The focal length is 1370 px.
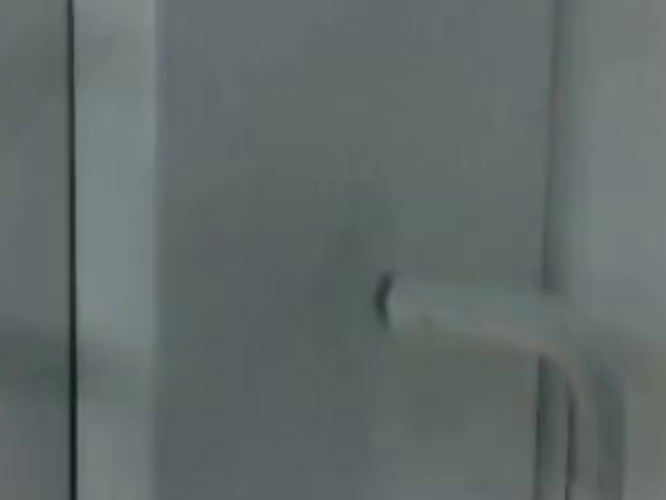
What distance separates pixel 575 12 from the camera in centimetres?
21.1

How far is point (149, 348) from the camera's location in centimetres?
13.4

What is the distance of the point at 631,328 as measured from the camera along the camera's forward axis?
205 millimetres

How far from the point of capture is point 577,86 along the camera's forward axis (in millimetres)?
210

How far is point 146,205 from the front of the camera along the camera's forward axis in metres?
0.134

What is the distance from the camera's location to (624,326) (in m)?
0.206

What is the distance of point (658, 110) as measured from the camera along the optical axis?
7.99 inches

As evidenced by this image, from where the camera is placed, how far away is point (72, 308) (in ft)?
0.453
